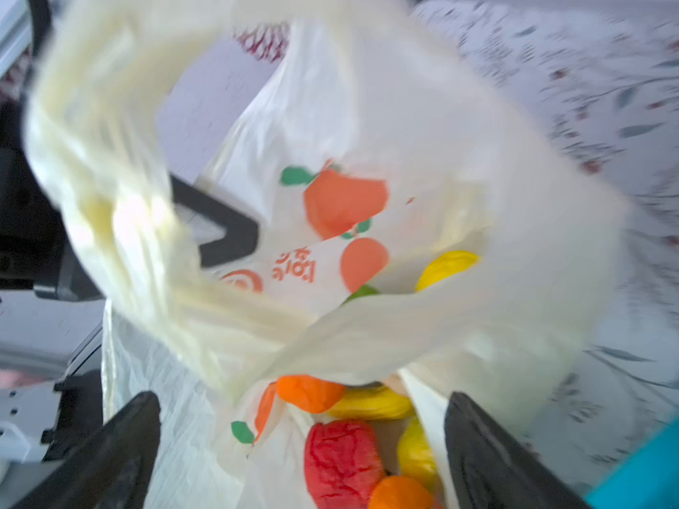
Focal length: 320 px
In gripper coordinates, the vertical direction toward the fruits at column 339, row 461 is down.
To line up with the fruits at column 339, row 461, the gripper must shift right.
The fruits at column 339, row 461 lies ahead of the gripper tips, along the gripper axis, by 9 centimeters.
